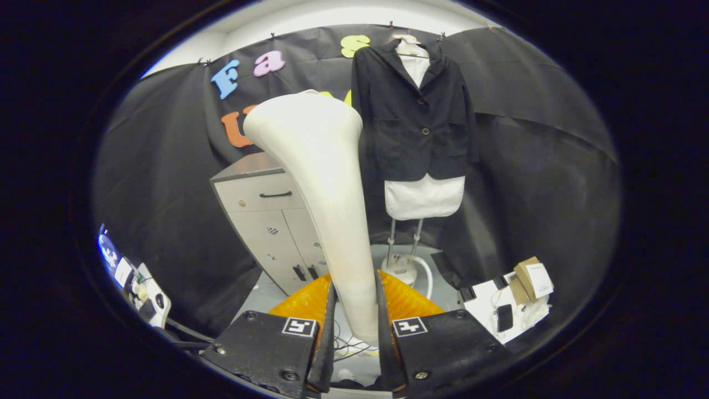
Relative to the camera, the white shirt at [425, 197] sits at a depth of 61cm.
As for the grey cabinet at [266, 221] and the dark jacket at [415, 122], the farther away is the grey cabinet.
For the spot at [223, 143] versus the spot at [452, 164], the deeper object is the spot at [223, 143].
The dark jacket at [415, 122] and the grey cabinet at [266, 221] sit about 65cm from each other.
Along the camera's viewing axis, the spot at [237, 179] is 47cm out.
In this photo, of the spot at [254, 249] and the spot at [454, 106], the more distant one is the spot at [254, 249].
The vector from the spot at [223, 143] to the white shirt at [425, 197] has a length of 120cm.
